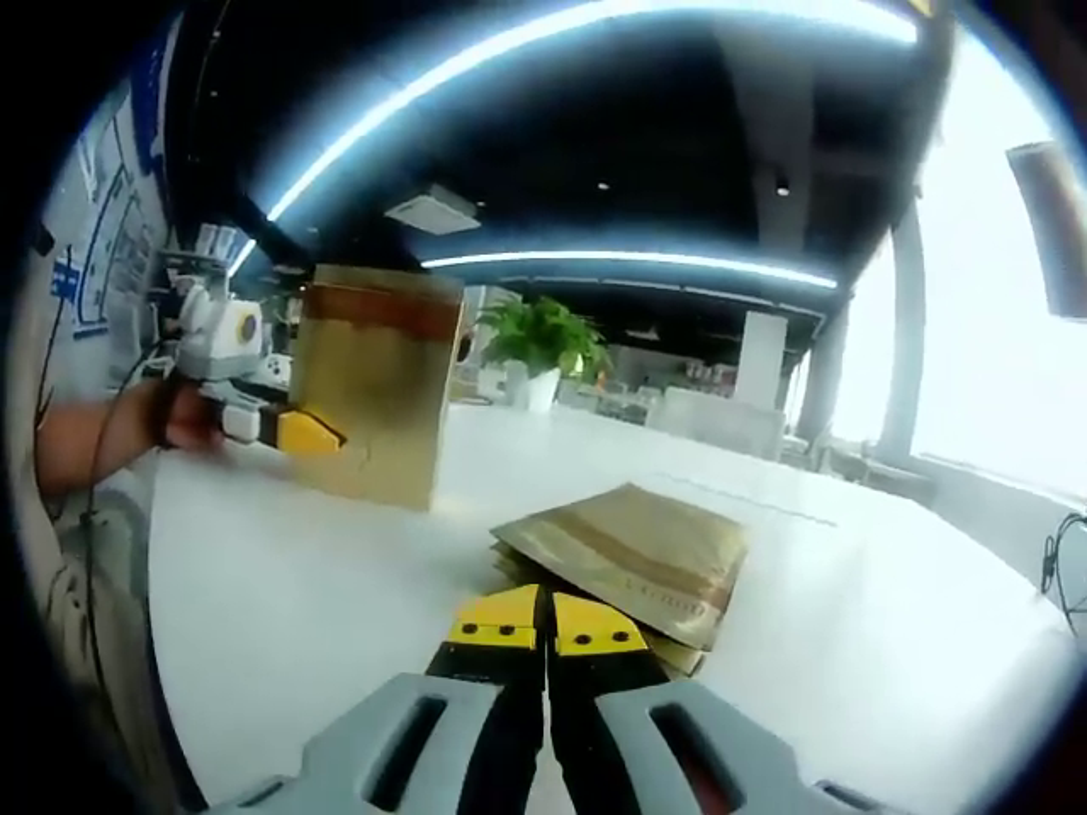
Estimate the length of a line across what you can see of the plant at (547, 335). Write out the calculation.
Physical size ≈ 28.5 cm
Endpoints: (491, 339), (597, 333)
Size in pixels = √((597 - 491)² + (339 - 333)²) = 106 px
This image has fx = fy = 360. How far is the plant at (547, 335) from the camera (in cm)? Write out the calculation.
Distance = focal length × physical size / size in pixels = 360 × 28.5 / 106 = 96.8 cm
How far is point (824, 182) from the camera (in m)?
1.826
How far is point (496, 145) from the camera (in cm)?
245.2
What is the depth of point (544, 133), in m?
2.241
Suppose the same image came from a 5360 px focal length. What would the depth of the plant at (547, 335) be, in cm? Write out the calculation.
Distance = focal length × physical size / size in pixels = 5360 × 28.5 / 106 = 1441.1 cm
